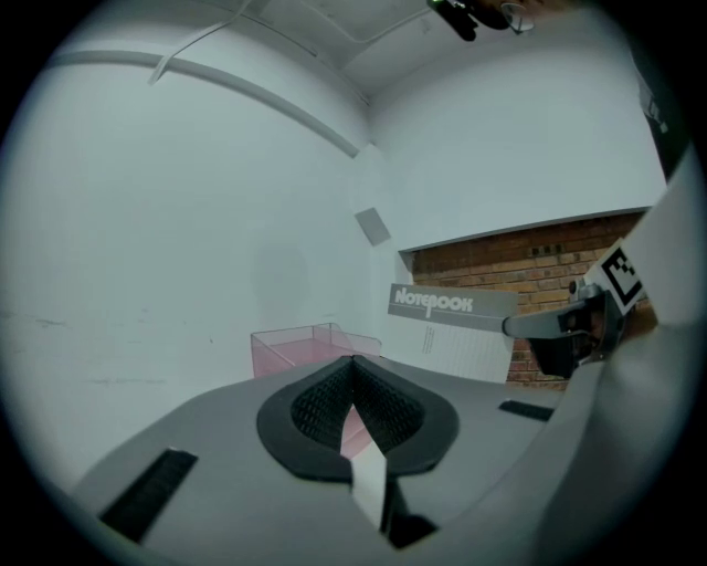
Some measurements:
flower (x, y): Not in this picture.
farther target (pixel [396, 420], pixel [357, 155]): pixel [357, 155]
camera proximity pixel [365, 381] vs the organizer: pixel [365, 381]
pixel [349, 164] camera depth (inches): 38.2
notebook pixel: [453, 322]
